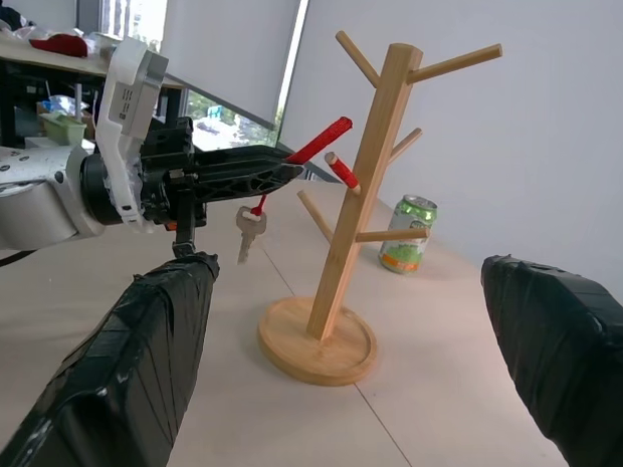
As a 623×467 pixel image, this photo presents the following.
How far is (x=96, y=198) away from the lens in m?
0.250

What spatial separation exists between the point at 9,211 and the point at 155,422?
9.07 inches

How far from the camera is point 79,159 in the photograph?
0.254 metres

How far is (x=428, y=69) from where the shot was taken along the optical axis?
289 mm

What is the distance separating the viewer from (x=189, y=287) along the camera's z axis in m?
0.083

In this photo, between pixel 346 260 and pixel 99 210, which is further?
pixel 346 260

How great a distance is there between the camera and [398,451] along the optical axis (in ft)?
0.977

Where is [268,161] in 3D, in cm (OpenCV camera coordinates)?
(-2.9, -4.9, 26.7)

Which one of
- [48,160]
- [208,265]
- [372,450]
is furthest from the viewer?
[372,450]

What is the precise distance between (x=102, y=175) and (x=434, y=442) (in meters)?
0.315

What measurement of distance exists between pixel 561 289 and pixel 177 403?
2.99 inches

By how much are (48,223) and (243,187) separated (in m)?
0.123

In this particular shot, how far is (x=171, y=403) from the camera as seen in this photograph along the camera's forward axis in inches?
2.85

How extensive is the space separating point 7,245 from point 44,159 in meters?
0.061

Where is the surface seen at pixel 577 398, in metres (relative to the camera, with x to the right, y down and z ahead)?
(0.045, 0.028, 0.067)

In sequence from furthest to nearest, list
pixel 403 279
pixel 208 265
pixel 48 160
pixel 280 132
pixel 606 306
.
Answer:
1. pixel 280 132
2. pixel 403 279
3. pixel 48 160
4. pixel 208 265
5. pixel 606 306

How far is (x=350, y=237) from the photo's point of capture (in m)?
0.344

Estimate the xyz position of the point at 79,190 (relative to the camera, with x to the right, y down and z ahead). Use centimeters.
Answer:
(-14.7, -2.7, 24.6)

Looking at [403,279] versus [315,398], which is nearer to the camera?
[315,398]

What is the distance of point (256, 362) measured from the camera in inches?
13.76

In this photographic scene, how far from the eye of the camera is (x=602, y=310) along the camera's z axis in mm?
66

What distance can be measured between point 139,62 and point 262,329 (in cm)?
25.0
